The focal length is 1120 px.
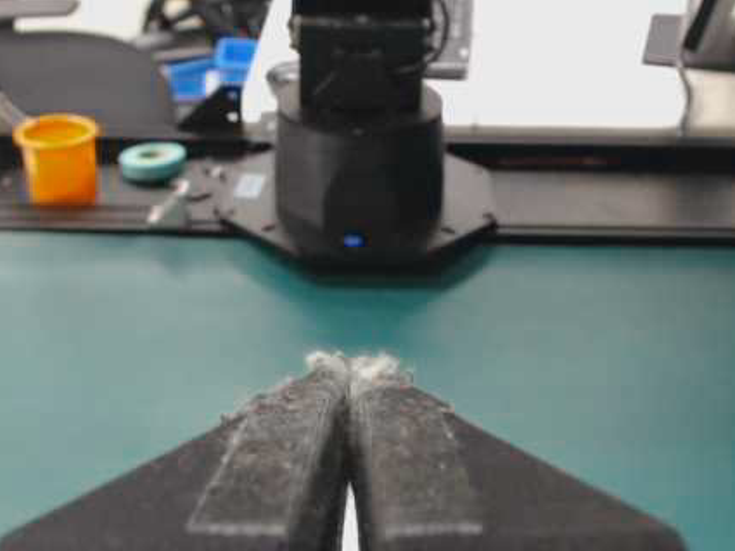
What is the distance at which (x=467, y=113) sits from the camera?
1121mm

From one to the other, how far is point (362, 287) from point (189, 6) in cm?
241.4

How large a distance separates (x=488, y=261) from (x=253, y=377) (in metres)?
0.231

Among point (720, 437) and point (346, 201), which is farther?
point (346, 201)

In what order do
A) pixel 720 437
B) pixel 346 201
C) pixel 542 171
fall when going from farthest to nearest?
1. pixel 542 171
2. pixel 346 201
3. pixel 720 437

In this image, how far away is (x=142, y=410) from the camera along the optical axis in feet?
2.125

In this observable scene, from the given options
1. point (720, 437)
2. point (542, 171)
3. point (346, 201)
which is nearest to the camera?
point (720, 437)

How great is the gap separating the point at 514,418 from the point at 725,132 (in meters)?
0.573

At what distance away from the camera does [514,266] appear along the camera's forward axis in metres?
0.825

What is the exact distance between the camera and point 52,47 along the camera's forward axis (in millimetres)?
1823

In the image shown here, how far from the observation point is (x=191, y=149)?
0.991 meters

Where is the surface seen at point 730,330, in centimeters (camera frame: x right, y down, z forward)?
(24.4, 3.7, 75.5)

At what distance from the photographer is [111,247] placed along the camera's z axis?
829 millimetres

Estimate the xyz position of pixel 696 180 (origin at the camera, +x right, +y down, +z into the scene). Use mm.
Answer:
(283, -82, 978)

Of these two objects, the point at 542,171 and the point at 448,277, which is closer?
the point at 448,277

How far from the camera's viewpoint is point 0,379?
0.670 metres

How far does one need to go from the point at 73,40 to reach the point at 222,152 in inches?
38.15

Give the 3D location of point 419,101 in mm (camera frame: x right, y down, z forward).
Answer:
(36, -122, 796)

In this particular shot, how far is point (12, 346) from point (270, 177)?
0.277 meters

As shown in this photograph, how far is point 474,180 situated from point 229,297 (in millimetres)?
252

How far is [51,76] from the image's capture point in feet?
5.706

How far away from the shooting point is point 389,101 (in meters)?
0.784
